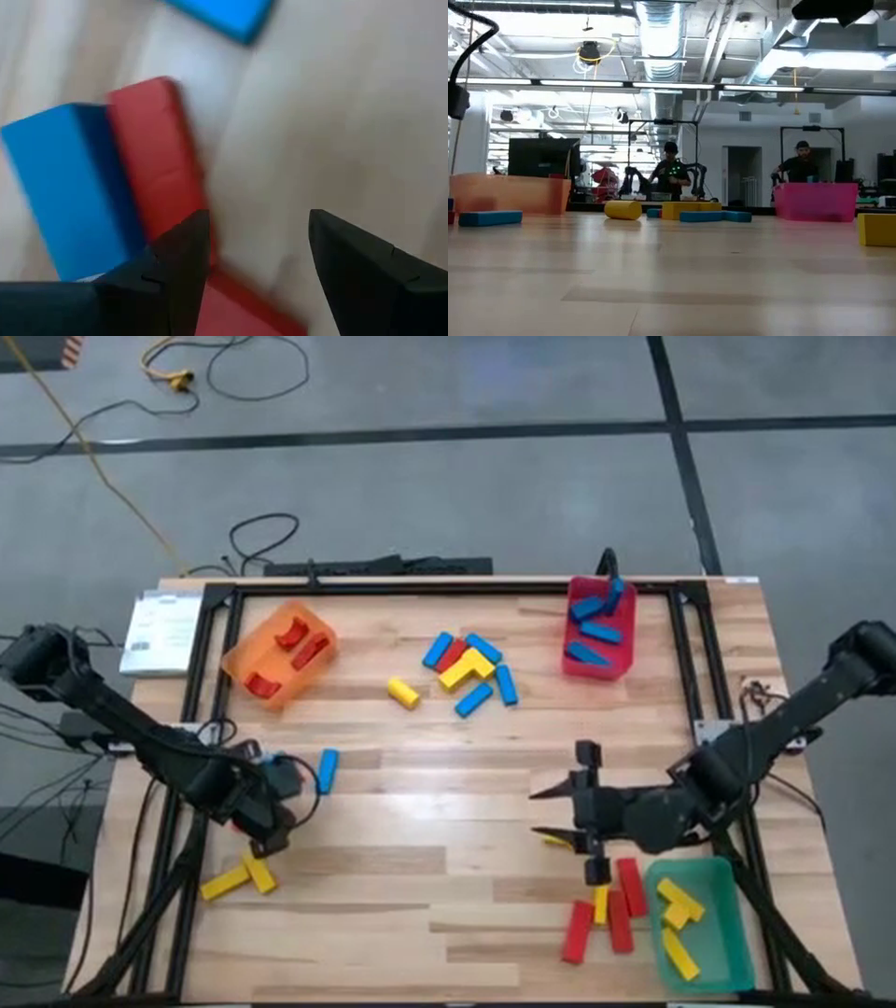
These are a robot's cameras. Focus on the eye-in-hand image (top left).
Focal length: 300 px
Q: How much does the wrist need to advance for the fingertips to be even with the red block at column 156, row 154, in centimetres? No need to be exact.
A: 1cm
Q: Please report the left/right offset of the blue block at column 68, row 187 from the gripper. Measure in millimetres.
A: 64mm left
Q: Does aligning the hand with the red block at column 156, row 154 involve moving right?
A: no
